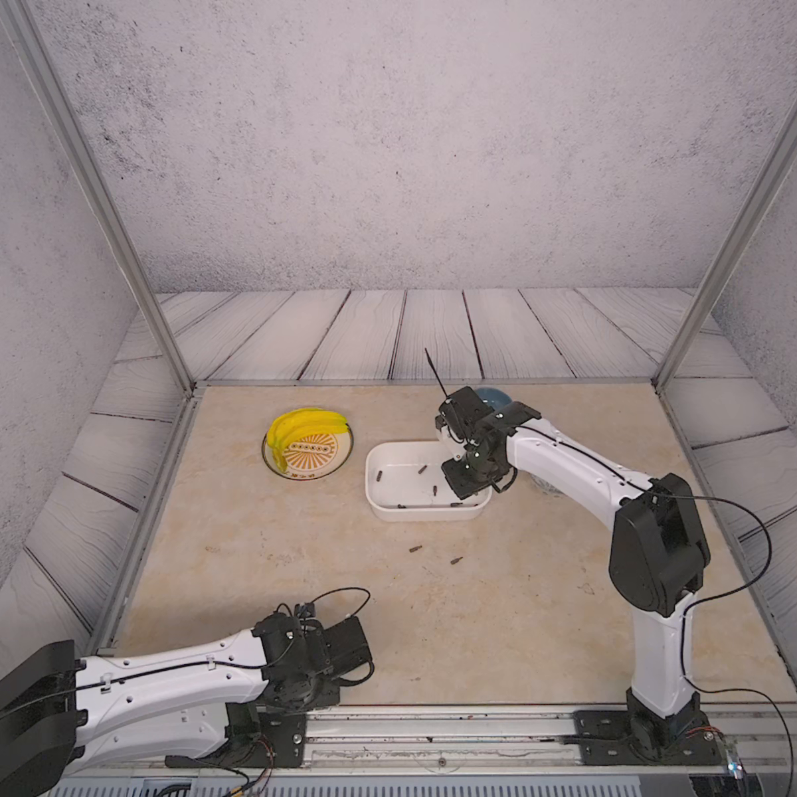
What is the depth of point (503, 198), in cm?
93.1
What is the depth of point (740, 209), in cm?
93.7
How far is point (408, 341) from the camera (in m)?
1.177
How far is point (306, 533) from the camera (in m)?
0.977
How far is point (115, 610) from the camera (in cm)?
89.9
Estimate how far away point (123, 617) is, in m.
0.887
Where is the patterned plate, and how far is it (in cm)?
(308, 457), 108.3 cm
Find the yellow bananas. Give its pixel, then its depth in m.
(286, 427), 1.075 m
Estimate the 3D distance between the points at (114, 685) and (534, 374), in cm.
106.6
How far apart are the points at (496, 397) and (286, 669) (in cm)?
76.5
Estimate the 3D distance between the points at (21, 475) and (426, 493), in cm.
67.7
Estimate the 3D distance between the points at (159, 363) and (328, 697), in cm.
83.1
